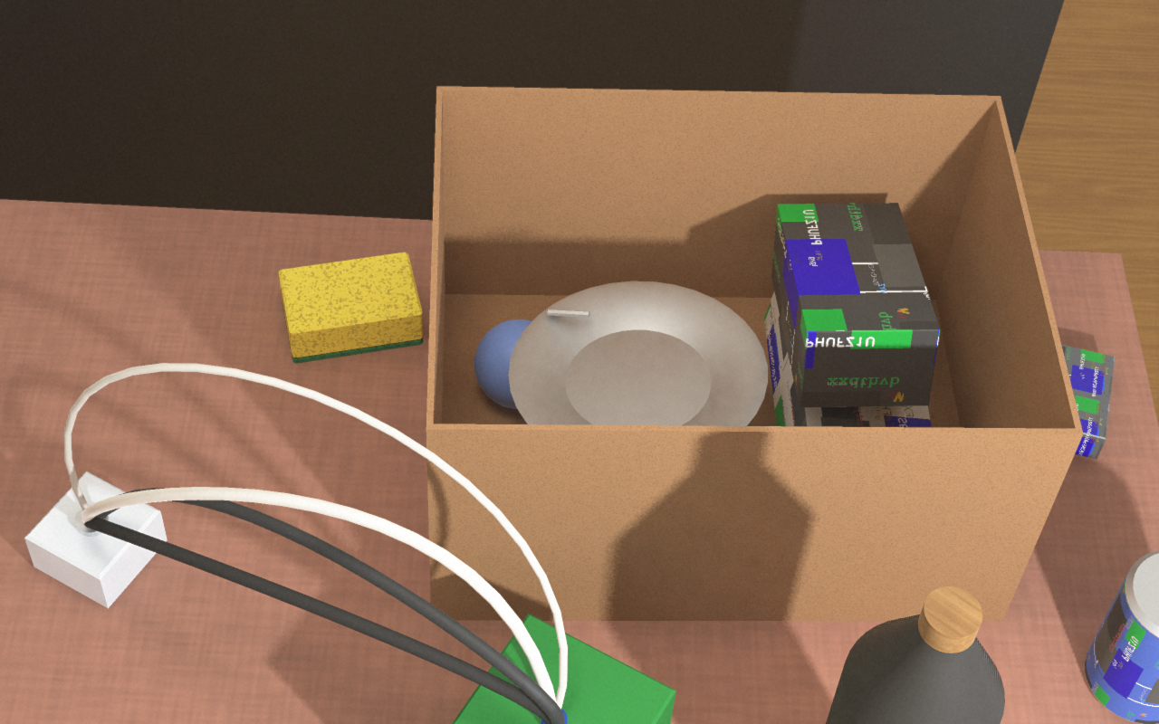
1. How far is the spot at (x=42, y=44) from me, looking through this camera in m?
1.85
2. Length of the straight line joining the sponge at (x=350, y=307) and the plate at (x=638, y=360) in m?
0.23
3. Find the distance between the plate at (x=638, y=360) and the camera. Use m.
1.34
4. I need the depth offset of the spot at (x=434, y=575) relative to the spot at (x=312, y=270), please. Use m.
-0.19
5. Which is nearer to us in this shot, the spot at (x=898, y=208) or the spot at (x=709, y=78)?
spot at (x=898, y=208)
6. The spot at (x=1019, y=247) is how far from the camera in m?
1.26
